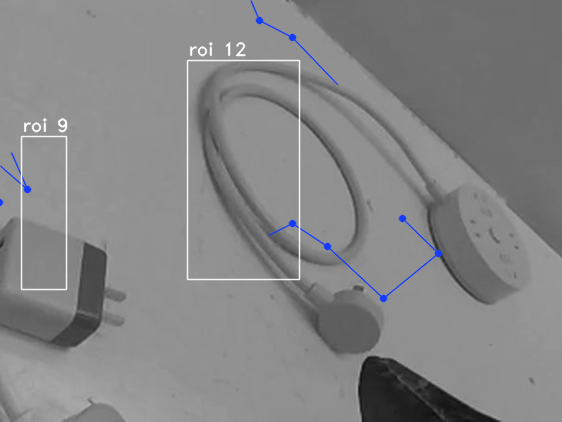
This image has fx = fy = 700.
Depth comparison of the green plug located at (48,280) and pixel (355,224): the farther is pixel (355,224).
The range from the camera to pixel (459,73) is 0.70 m.
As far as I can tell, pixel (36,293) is 0.26 m from the camera.
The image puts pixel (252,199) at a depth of 0.43 m.
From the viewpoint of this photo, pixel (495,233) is 0.61 m away.
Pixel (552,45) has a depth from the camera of 0.67 m.
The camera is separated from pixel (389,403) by 0.13 m.
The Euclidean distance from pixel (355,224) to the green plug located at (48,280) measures 0.29 m.
